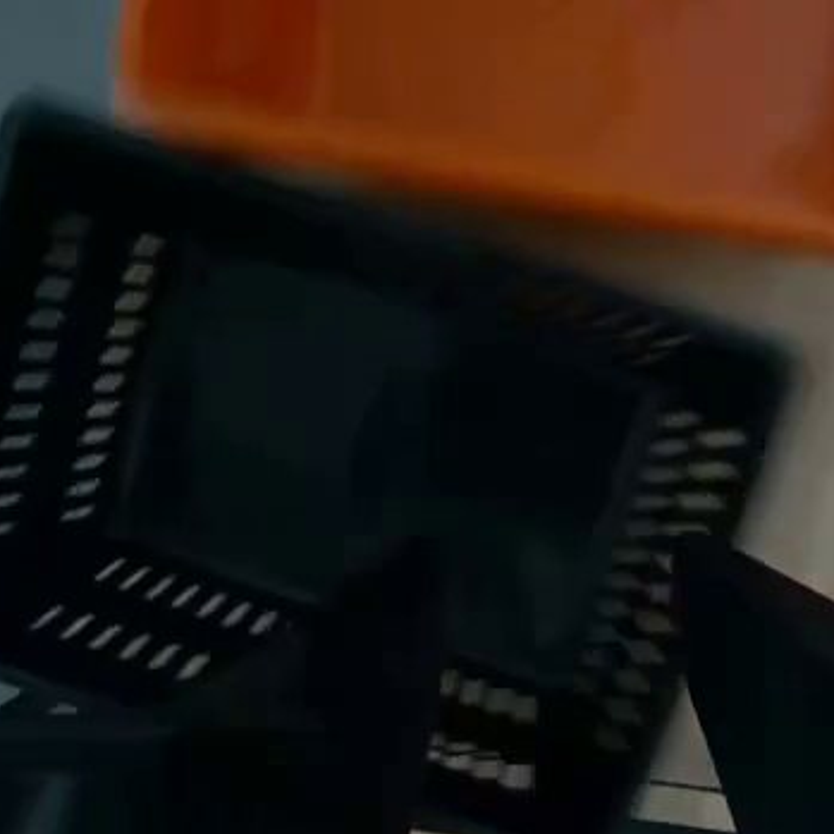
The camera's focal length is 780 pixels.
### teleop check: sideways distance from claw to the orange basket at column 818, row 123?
About 0.062 metres to the right, I think.

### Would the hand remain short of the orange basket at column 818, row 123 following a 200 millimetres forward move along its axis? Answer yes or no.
No

